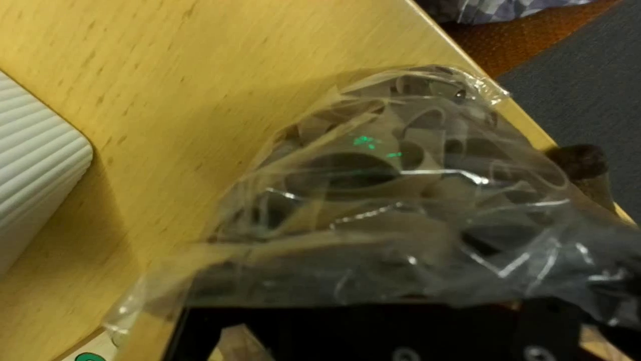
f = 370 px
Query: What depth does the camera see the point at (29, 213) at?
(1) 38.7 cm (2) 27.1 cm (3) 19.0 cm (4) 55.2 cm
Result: (3)
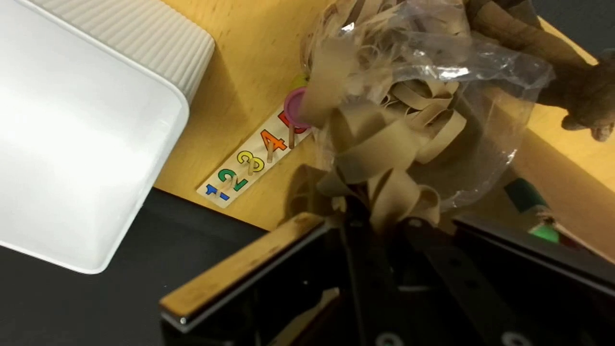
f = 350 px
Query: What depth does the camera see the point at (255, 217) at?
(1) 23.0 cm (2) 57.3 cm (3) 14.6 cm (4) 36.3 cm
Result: (2)
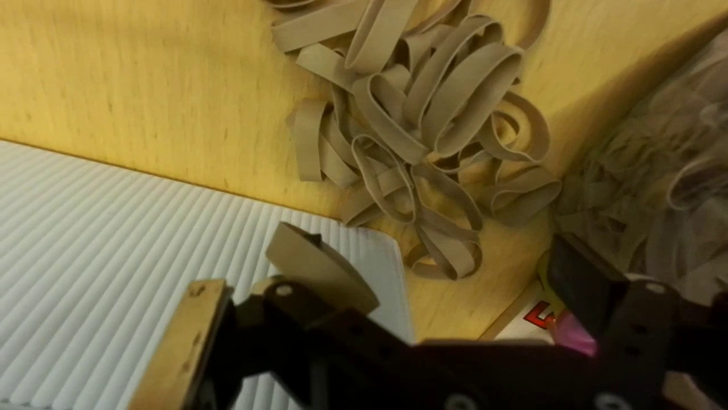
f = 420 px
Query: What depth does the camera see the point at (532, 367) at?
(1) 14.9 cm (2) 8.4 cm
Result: (2)
